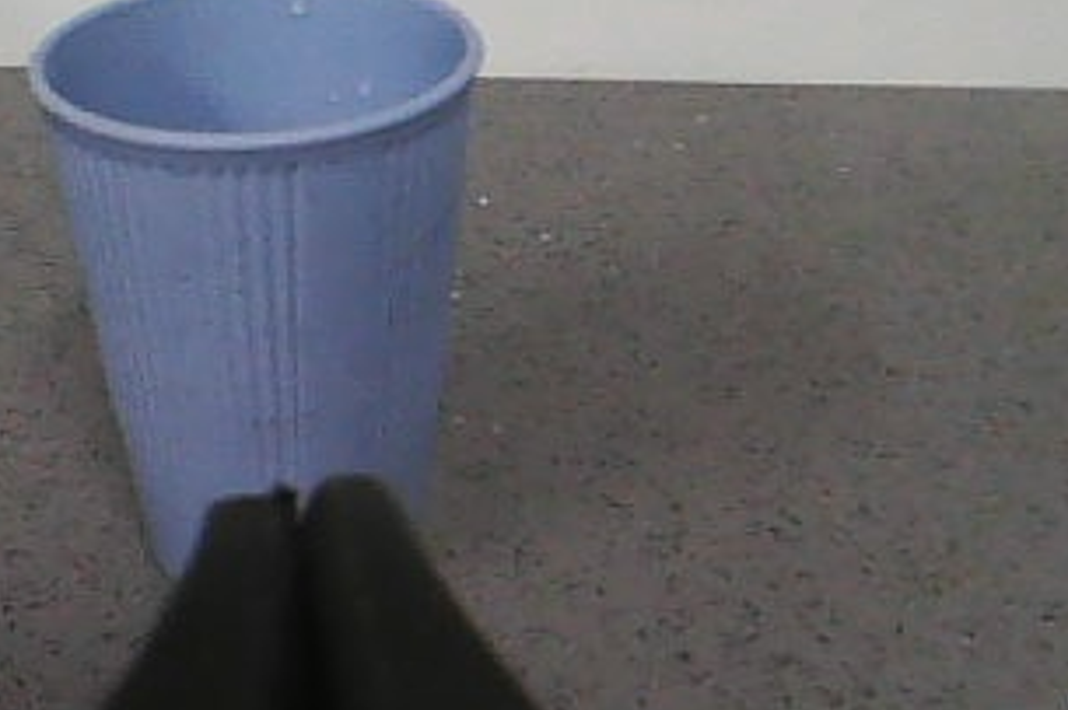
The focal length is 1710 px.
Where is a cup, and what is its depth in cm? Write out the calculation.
Pixel: (257, 257)
Edges: (89, 297), (459, 203)
Size in the image = sqrt((459 - 89)**2 + (297 - 203)**2) = 382 px
Physical size ~ 6.8 cm
Distance = focal length * physical size / size in the image = 1710 * 6.8 / 382 = 30.4 cm
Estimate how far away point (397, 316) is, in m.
0.300
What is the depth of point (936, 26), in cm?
54.0
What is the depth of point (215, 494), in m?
0.312
